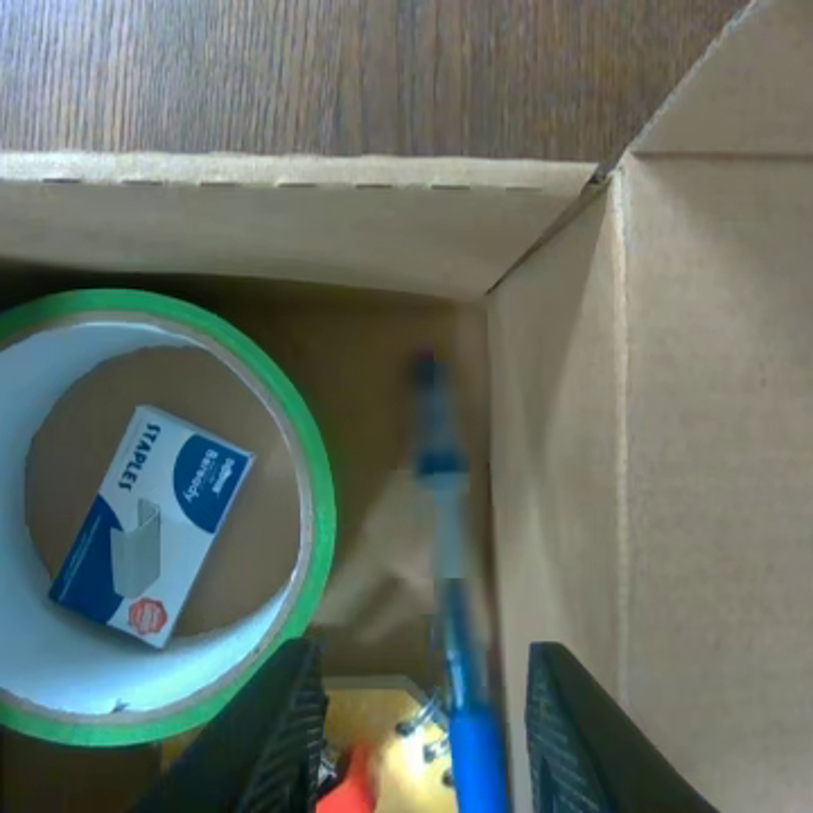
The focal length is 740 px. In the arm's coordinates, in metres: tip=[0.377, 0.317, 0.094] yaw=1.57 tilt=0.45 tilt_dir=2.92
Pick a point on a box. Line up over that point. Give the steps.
Box: pixel (175, 477)
Spot straight below the gripper: (387, 540)
Offset right in the picture: about -0.052 m
Offset up in the picture: about 0.018 m
Picture right, in the arm's axes = (cos(yaw), sin(yaw)) = (cos(1.57), sin(1.57)) = (0.001, 1.000)
Picture up, in the arm's axes = (-sin(yaw), cos(yaw)) = (-1.000, 0.001)
Move = offset right * picture right + offset up * picture up = -0.052 * (0.001, 1.000) + 0.018 * (-1.000, 0.001) = (-0.018, -0.052) m
Goal = tip + move = (0.377, 0.317) + (-0.018, -0.052) = (0.359, 0.265) m
Distance to move = sqrt((-0.018)^2 + (-0.052)^2) = 0.055 m
Lined up before moving (within 0.02 m)? 0.055 >= 0.02, so no
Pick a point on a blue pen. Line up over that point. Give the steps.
Blue pen: pixel (441, 466)
Spot straight below the gripper: (387, 540)
Offset right in the picture: about 0.014 m
Offset up in the picture: about 0.020 m
Picture right, in the arm's axes = (cos(yaw), sin(yaw)) = (cos(1.57), sin(1.57)) = (0.001, 1.000)
Picture up, in the arm's axes = (-sin(yaw), cos(yaw)) = (-1.000, 0.001)
Move = offset right * picture right + offset up * picture up = 0.014 * (0.001, 1.000) + 0.020 * (-1.000, 0.001) = (-0.020, 0.014) m
Goal = tip + move = (0.377, 0.317) + (-0.020, 0.014) = (0.357, 0.331) m
Distance to move = sqrt((-0.020)^2 + 0.014^2) = 0.024 m
Lined up before moving (within 0.02 m)? 0.024 >= 0.02, so no
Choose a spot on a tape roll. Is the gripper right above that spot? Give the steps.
Tape roll: pixel (80, 687)
Spot straight below the gripper: (387, 540)
Offset right in the picture: about -0.065 m
Offset up in the picture: about -0.024 m
Picture right, in the arm's axes = (cos(yaw), sin(yaw)) = (cos(1.57), sin(1.57)) = (0.001, 1.000)
Picture up, in the arm's axes = (-sin(yaw), cos(yaw)) = (-1.000, 0.001)
Move = offset right * picture right + offset up * picture up = -0.065 * (0.001, 1.000) + (-0.024) * (-1.000, 0.001) = (0.024, -0.065) m
Goal = tip + move = (0.377, 0.317) + (0.024, -0.065) = (0.401, 0.252) m
Distance to move = sqrt(0.024^2 + (-0.065)^2) = 0.069 m
Lined up (within 0.02 m)? 0.069 >= 0.02, so no
